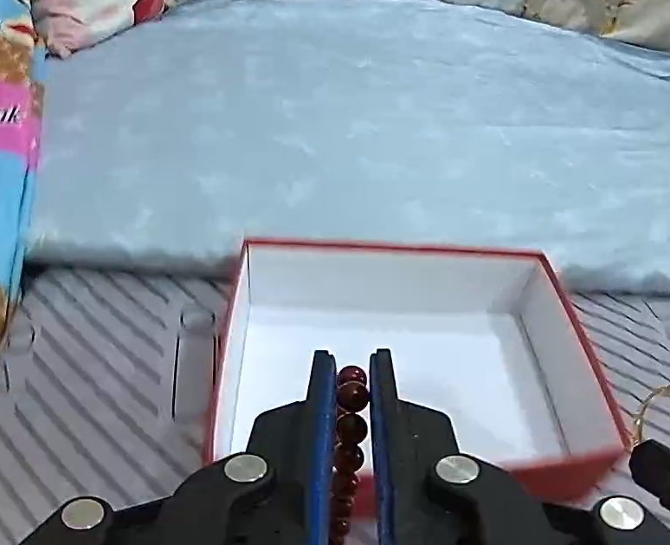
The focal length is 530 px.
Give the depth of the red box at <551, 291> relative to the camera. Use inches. 14.2 inches
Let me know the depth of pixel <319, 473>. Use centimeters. 8.3 centimeters
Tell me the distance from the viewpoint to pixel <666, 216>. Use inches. 20.3 inches
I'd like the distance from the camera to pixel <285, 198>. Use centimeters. 46.6 centimeters
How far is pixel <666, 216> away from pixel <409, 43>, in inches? 22.1 inches
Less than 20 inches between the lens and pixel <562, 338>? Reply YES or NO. YES
